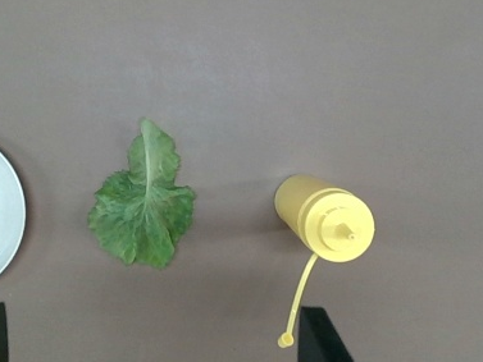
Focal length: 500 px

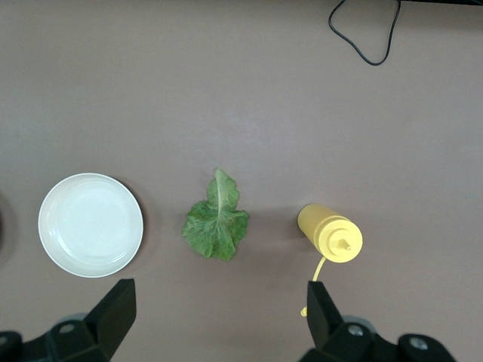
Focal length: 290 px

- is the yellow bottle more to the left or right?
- Right
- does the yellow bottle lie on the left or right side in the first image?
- Right
